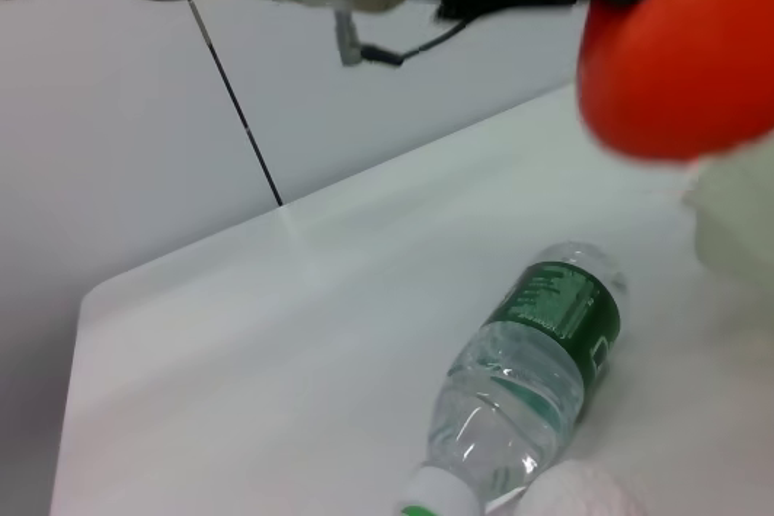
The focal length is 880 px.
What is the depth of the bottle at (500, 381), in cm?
39.4
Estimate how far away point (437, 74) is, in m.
0.901
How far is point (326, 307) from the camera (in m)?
0.628
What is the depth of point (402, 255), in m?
0.670
